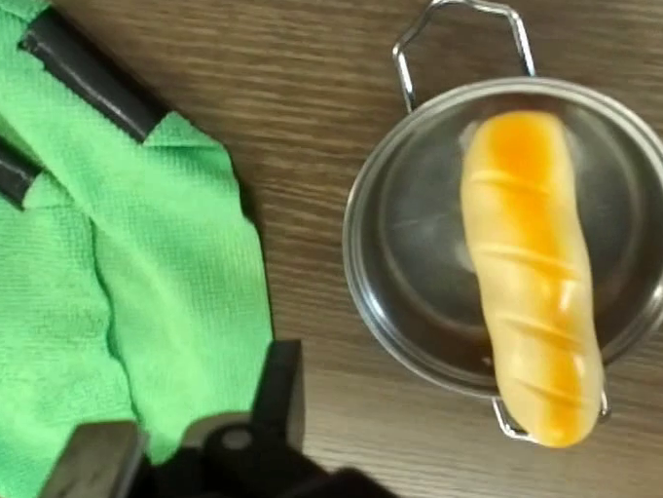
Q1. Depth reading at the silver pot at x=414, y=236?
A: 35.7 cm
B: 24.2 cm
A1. B

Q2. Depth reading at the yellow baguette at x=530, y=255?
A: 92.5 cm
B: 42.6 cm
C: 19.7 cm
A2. C

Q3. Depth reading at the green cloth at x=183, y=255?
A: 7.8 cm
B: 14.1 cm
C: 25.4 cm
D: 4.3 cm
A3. C

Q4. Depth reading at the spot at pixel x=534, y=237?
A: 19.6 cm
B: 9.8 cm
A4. A

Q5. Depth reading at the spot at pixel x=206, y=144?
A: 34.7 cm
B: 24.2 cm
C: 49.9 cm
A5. B

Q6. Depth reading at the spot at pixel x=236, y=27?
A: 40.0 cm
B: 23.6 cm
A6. B

